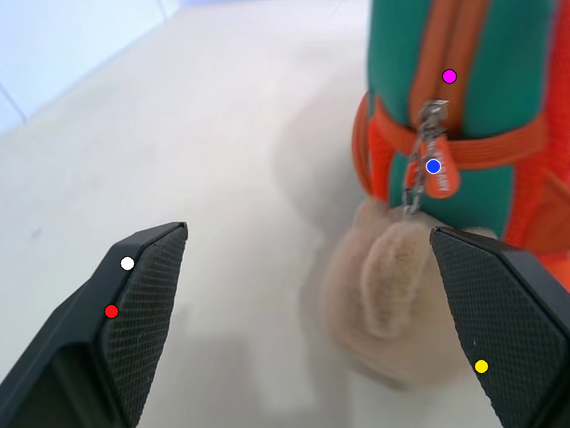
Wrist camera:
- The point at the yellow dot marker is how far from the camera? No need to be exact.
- 8 cm.
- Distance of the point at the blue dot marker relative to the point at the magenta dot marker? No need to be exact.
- 3 cm.
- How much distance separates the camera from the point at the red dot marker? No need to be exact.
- 6 cm.
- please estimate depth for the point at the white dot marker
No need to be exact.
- 7 cm.
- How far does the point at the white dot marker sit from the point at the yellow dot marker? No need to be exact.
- 8 cm.
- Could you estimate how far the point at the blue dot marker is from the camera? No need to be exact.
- 13 cm.
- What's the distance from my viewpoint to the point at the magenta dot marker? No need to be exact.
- 12 cm.
